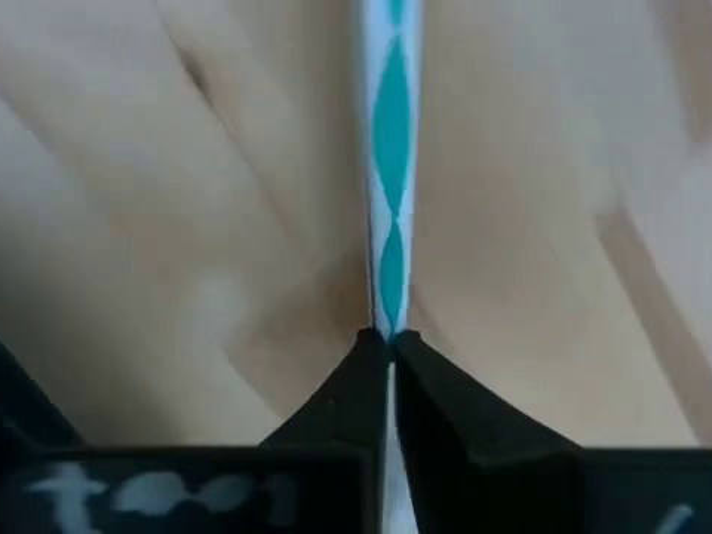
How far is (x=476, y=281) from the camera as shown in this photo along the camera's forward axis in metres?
0.121

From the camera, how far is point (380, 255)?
109 millimetres

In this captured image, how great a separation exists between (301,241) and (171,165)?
3.3 centimetres

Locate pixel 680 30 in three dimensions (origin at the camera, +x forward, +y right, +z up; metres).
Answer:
(0.110, 0.074, 0.054)

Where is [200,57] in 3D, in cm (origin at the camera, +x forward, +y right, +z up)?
(9.8, -3.2, 4.3)

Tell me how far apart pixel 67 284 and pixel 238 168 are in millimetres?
47

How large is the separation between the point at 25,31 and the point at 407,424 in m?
0.106

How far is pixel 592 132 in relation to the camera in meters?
0.114

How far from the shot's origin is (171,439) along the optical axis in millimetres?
122

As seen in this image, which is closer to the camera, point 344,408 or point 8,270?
point 344,408

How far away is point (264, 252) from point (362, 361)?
0.126 ft

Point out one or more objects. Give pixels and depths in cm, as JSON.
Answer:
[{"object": "white-and-teal stick", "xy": [389, 321], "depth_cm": 11.1}]

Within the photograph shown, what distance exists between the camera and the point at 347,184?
0.109 metres

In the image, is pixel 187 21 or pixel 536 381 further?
pixel 536 381

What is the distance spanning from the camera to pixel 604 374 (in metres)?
0.134

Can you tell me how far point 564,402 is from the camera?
0.135m

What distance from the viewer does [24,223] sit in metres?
0.102

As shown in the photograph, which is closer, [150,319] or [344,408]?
[344,408]
